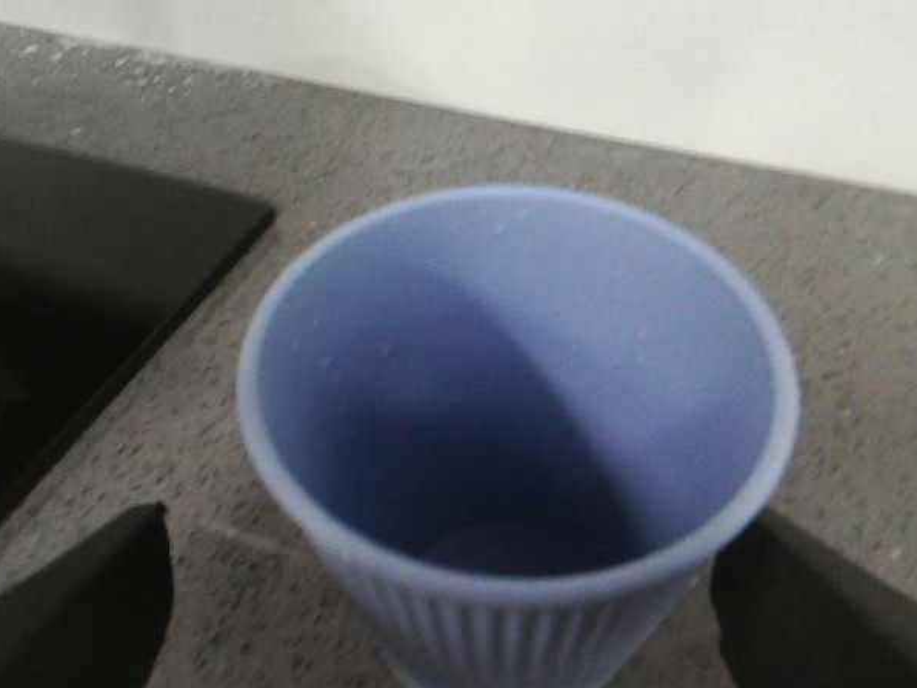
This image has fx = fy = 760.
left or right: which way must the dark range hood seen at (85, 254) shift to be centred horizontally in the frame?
right

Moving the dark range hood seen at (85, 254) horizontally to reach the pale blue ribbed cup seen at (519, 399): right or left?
right

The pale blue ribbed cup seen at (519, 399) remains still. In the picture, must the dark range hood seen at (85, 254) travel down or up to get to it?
down

